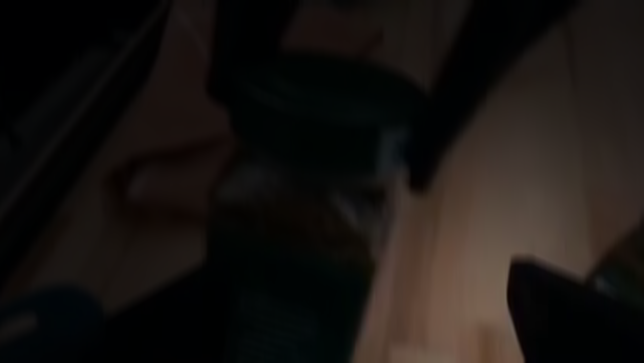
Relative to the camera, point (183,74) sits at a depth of 43.9 centimeters.
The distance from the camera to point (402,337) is 30.8 centimeters.
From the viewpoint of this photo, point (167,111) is 40.5 centimeters away.
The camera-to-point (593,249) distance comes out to 35.3 centimeters.
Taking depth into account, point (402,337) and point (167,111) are 25.1 centimeters apart.
